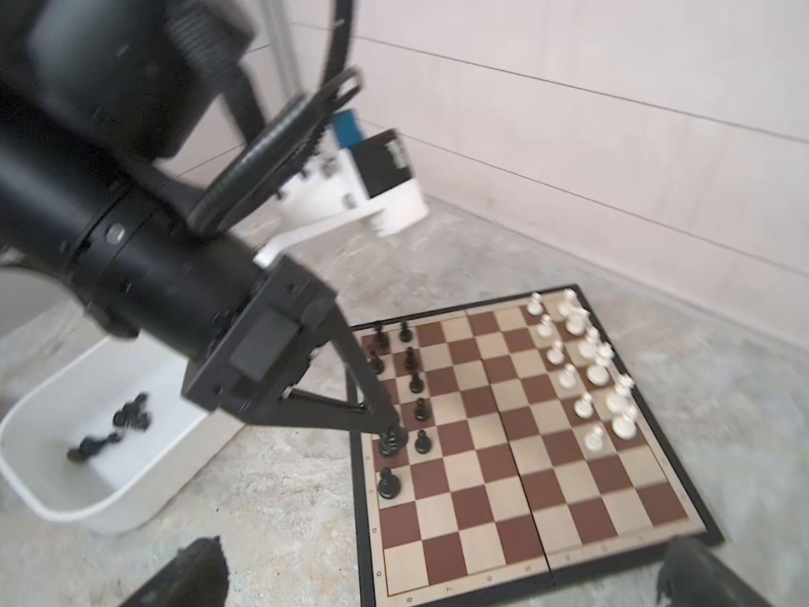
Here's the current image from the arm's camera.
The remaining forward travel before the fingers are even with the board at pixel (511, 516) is 20.1 cm.
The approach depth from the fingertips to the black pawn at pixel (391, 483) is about 22.3 cm.
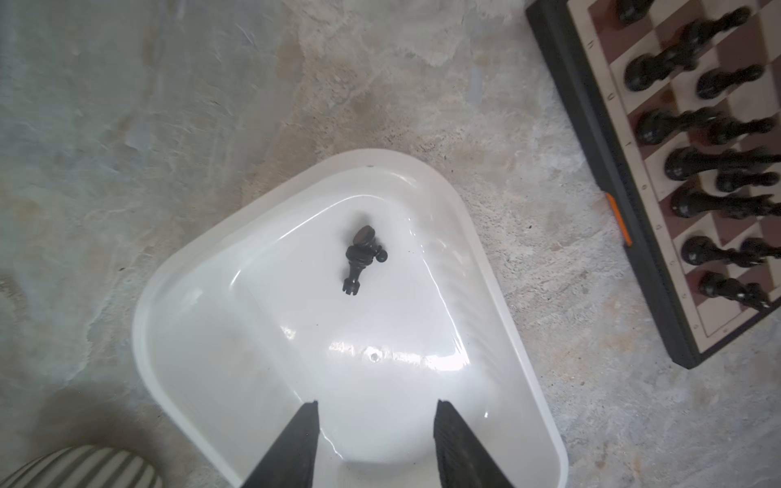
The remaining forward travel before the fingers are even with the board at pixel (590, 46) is 12.9 cm.
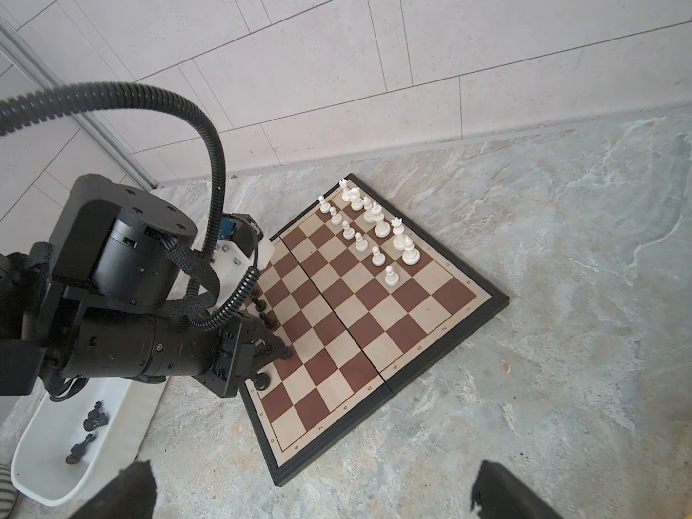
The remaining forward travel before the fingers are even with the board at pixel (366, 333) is 24.7 cm.
